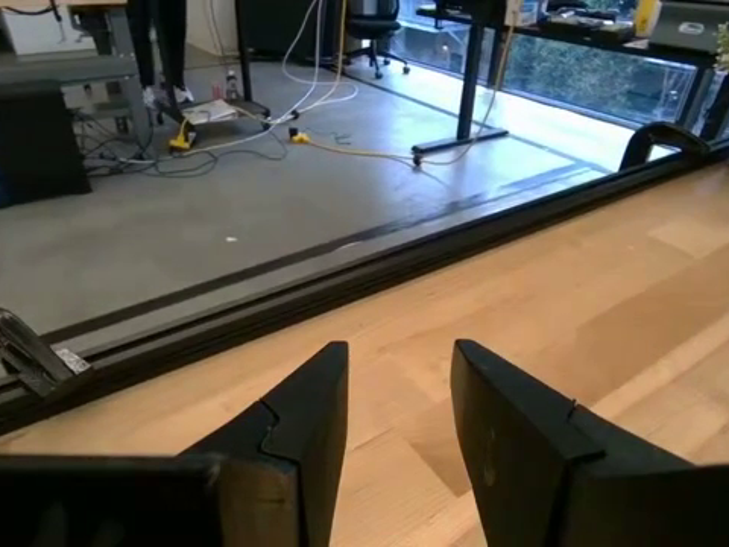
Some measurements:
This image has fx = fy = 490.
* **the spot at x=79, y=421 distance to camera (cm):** 22
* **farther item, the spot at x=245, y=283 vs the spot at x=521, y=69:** spot at x=521, y=69
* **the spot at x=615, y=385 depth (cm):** 27
